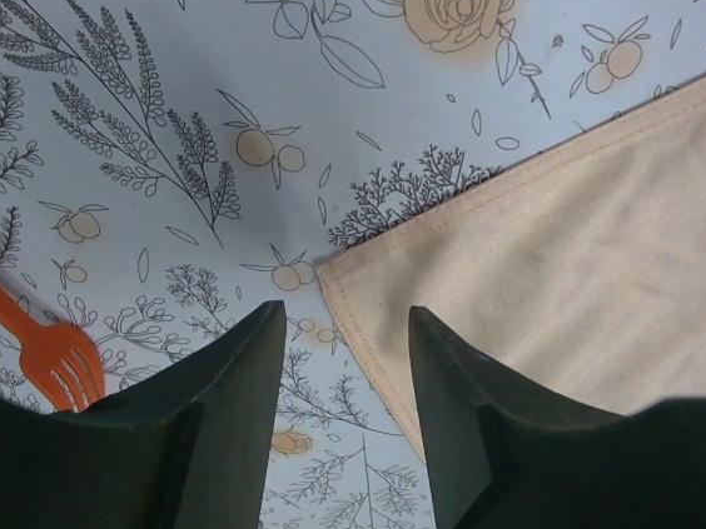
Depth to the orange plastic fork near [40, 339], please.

16.4 cm.

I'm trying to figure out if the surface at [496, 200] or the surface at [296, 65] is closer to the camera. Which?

The surface at [296, 65].

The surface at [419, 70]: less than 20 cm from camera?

Yes.

